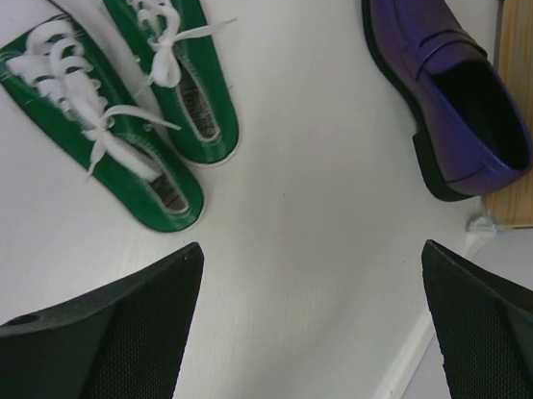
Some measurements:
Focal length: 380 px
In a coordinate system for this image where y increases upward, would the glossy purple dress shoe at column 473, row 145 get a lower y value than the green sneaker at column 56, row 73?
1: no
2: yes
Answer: 2
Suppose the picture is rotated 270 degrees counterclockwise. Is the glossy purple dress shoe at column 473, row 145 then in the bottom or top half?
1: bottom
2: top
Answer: 1
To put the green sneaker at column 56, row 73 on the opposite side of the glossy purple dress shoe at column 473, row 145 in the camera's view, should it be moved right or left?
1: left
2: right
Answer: 2
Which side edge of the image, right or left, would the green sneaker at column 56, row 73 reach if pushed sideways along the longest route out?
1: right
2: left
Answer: 1
